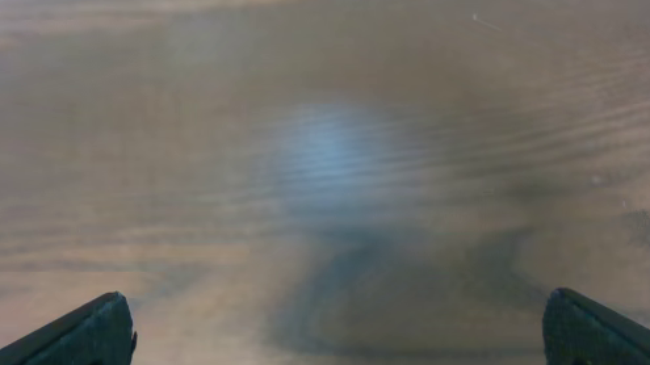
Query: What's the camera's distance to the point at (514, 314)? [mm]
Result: Approximately 186 mm
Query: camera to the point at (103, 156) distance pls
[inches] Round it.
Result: Approximately 10 in
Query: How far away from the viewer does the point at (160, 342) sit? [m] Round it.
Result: Approximately 0.19 m
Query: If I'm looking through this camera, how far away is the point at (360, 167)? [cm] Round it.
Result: Approximately 23 cm
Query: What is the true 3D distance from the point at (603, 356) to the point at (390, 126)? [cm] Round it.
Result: Approximately 17 cm
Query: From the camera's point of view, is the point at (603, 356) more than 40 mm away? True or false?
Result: True
